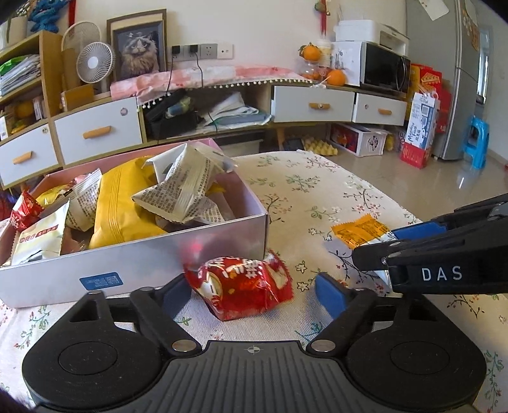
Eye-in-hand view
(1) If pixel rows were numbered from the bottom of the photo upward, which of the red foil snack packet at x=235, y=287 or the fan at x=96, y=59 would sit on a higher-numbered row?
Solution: the fan
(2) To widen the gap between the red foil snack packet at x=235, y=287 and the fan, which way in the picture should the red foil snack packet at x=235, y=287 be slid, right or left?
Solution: right
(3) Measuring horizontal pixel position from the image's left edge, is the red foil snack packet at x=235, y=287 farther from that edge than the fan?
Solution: yes
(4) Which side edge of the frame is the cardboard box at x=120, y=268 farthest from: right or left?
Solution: right
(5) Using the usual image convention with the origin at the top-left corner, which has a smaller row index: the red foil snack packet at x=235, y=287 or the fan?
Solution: the fan
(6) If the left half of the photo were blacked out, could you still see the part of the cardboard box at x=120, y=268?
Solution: no
